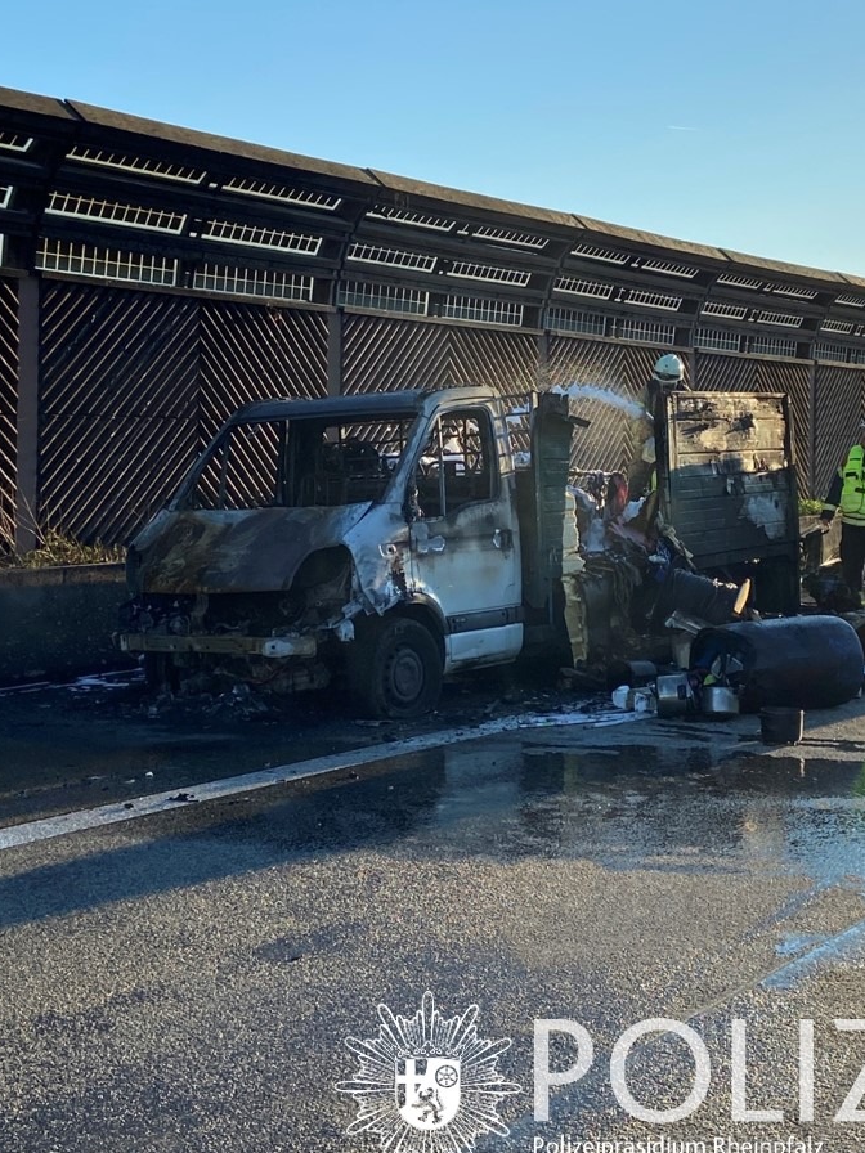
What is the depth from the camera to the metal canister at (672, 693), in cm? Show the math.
Opposite edges: (674, 673), (674, 718)
Real size across the line of sight ≈ 28.9 cm
Size in the image = 718 - 673 = 45 px
Focal length ≈ 1450 px
Depth = focal length * real size / size in the image = 1450 * 28.9 / 45 = 931.2 cm
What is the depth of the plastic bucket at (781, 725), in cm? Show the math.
Opposite edges: (759, 726), (803, 726)
Real size across the line of sight ≈ 25.4 cm
Size in the image = 803 - 759 = 44 px
Depth = focal length * real size / size in the image = 1450 * 25.4 / 44 = 837.0 cm
